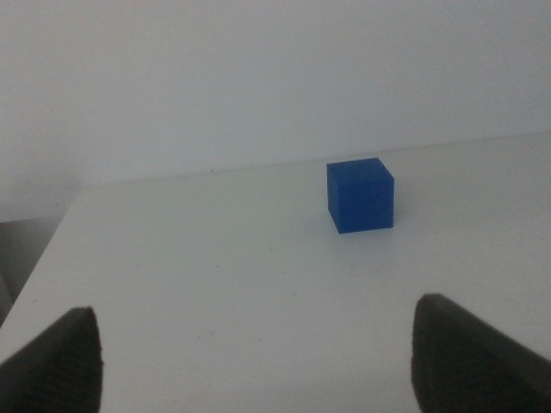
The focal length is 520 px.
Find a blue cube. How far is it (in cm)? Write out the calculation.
Pixel: (359, 178)
Endpoints: (357, 161), (365, 229)
Apparent span = √((365 − 357)² + (229 − 161)²) = 68 px
Real span ≈ 6.7 cm
Distance from the camera = focal length × real span / apparent span = 520 × 6.7 / 68 = 51.2 cm
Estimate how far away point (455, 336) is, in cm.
9.7
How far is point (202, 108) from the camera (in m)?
0.621
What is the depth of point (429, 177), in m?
0.577
